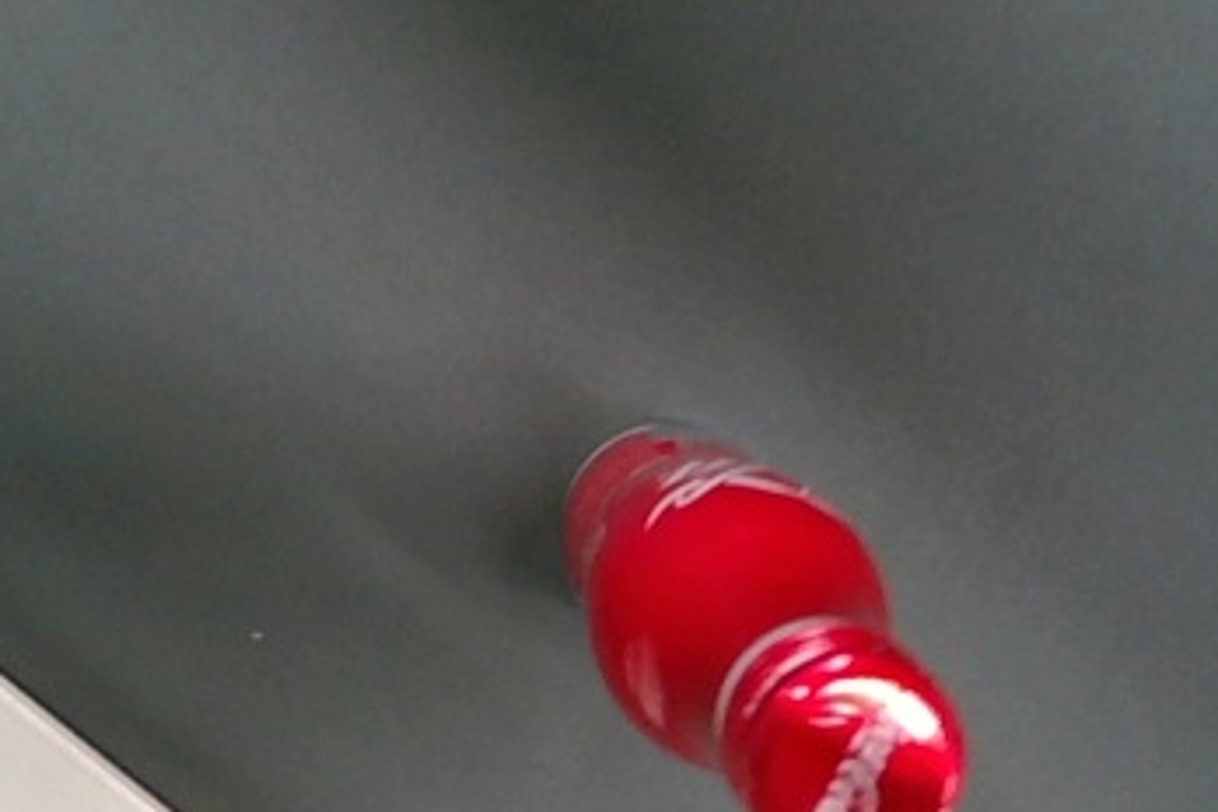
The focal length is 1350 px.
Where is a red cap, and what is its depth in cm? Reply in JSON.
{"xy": [838, 736], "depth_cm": 15.7}
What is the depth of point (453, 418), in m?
0.33
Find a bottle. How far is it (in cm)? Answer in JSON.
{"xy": [736, 603], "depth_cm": 19.8}
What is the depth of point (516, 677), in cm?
33.5
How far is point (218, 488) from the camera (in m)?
0.32
